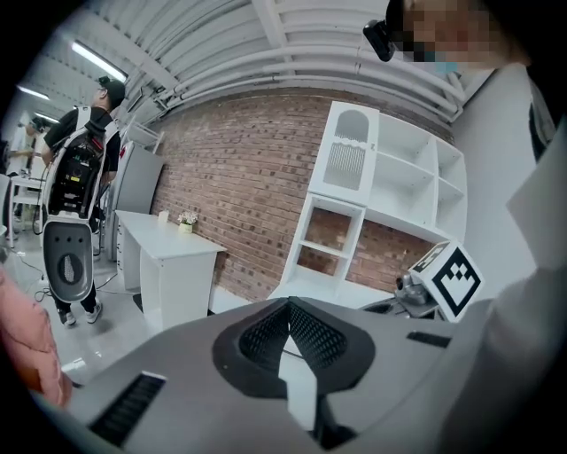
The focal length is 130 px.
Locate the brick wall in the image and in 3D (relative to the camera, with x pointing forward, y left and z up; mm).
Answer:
[248,176], at (1093, 318, 442)

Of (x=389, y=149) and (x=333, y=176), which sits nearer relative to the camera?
(x=333, y=176)

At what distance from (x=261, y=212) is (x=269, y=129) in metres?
0.80

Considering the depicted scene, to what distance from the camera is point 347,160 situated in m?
0.60

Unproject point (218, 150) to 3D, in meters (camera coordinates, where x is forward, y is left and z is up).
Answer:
(1.208, 0.706, 0.820)

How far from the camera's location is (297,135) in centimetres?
100.5

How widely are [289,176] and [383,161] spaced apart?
0.65 meters

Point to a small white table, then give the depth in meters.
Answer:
[168, 252], 0.602 meters

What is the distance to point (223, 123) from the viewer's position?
4.027 feet

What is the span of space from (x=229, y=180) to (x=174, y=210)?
2.913 feet

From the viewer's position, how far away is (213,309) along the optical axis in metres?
1.09

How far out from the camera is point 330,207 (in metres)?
0.76

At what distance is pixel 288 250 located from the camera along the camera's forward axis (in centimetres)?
97.8

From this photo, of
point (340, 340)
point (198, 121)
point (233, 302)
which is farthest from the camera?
point (198, 121)

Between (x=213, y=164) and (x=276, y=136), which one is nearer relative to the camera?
(x=276, y=136)

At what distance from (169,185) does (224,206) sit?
1.08 m

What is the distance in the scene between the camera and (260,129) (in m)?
1.10

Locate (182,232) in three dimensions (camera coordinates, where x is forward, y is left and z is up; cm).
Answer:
(106.2, 96.0, -4.6)

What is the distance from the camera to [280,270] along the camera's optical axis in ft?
3.23
